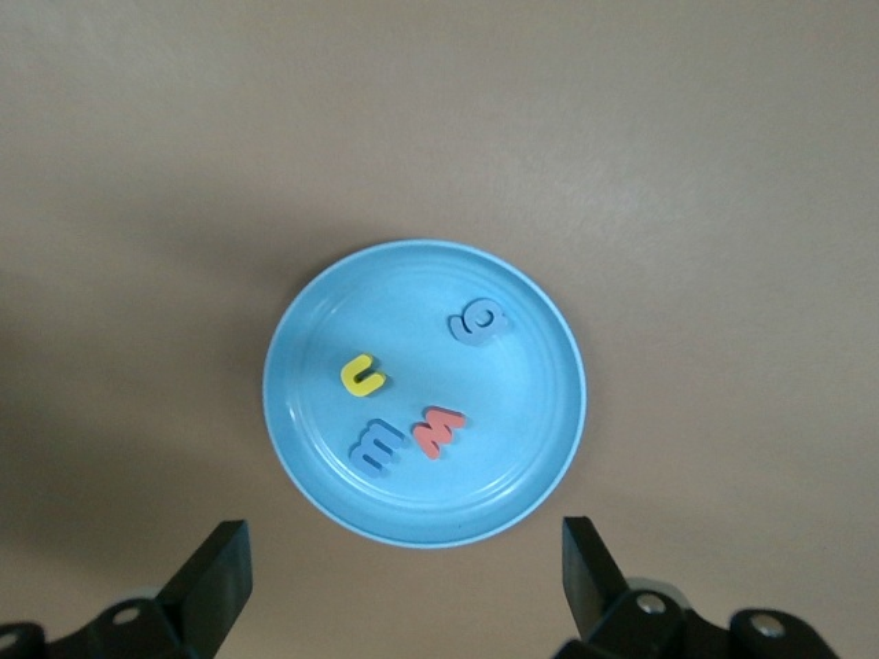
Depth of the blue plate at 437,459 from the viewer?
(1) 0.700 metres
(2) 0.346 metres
2
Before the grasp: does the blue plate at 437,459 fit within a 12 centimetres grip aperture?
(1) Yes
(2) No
2
